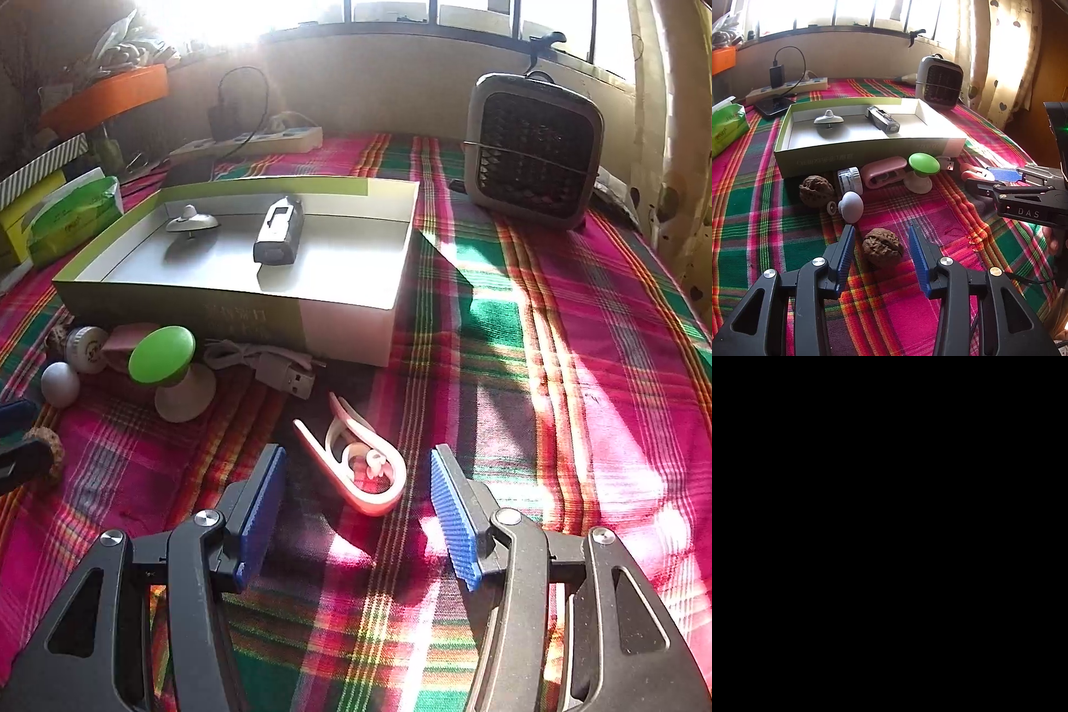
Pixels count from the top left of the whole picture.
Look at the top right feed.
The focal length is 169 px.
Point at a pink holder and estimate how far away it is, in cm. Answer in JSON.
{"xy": [881, 173], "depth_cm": 16.2}
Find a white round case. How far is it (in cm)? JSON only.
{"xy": [848, 181], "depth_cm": 14.5}
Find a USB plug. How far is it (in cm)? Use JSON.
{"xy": [949, 164], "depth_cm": 20.9}
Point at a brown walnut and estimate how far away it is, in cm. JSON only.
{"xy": [883, 247], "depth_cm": 11.1}
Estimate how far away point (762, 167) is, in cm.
17.5
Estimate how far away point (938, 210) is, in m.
0.165
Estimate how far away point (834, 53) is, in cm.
44.8
